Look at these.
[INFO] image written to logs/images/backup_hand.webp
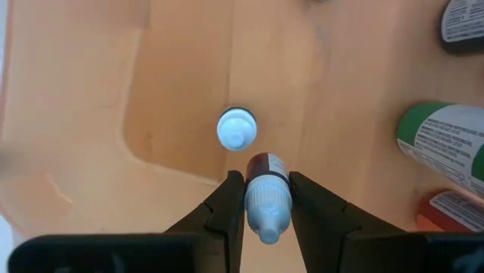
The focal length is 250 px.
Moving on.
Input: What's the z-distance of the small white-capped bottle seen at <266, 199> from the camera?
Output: approx. 3.3 in
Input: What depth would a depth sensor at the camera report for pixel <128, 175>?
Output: approx. 5.7 in
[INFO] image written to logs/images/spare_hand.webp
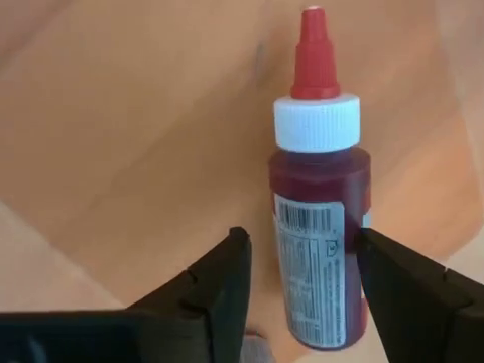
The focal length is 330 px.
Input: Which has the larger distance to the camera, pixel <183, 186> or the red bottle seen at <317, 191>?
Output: pixel <183, 186>
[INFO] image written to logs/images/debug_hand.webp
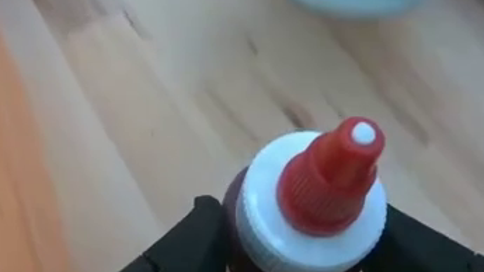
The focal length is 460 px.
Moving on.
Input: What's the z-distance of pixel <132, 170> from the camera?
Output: approx. 8.2 in
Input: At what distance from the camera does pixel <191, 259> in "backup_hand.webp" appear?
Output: approx. 1.4 in
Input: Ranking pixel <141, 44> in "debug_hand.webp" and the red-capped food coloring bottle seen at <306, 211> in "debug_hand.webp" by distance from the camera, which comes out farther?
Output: pixel <141, 44> in "debug_hand.webp"
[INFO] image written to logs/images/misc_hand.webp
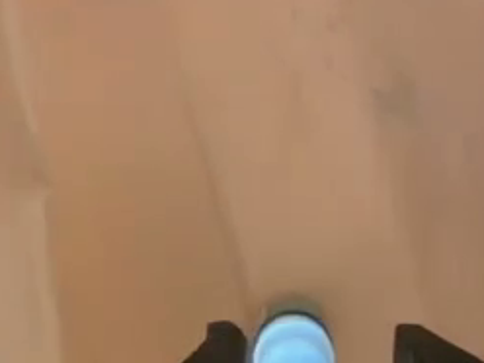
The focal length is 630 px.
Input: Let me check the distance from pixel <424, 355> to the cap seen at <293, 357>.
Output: approx. 1.0 in
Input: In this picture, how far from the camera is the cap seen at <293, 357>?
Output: approx. 4.1 in
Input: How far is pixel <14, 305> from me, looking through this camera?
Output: approx. 6.7 in
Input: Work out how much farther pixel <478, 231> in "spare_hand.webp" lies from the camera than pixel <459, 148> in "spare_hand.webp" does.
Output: approx. 0.9 in
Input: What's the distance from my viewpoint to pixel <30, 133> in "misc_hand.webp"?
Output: approx. 6.7 in
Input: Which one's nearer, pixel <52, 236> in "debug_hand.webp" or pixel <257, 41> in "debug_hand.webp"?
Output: pixel <52, 236> in "debug_hand.webp"
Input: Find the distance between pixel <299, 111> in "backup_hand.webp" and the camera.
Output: approx. 5.4 in
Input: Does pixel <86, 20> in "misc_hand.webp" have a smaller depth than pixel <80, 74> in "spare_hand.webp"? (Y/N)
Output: N
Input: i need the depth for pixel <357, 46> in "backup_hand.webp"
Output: approx. 5.2 in
